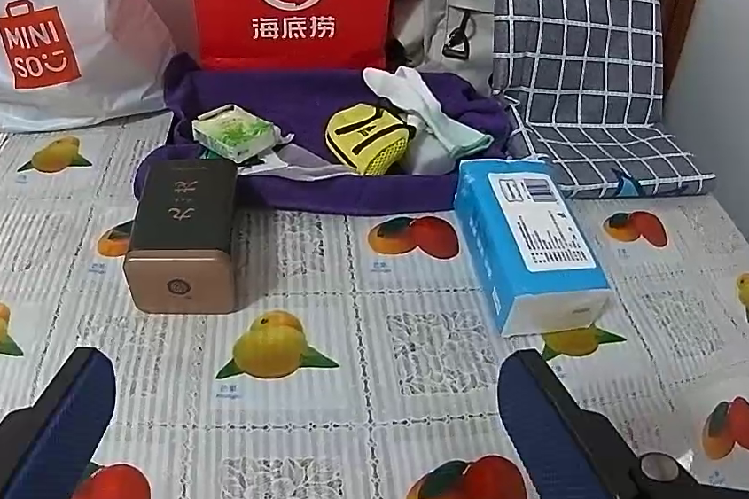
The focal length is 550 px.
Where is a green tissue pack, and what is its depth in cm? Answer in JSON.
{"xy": [235, 130], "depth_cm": 53.0}
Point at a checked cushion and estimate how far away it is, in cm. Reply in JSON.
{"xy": [582, 73], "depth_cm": 59.9}
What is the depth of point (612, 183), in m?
0.518
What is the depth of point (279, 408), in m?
0.360
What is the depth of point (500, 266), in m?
0.394
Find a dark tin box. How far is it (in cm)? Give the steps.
Location: (181, 234)
Endpoints: (131, 235), (233, 237)
Size in pixels = sqrt((233 - 131)^2 + (237 - 235)^2) = 102 px
True size ≈ 7.8 cm
Depth = focal length * true size / size in pixels = 550 * 7.8 / 102 = 42.1 cm
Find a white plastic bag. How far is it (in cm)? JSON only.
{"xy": [41, 8], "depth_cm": 47.6}
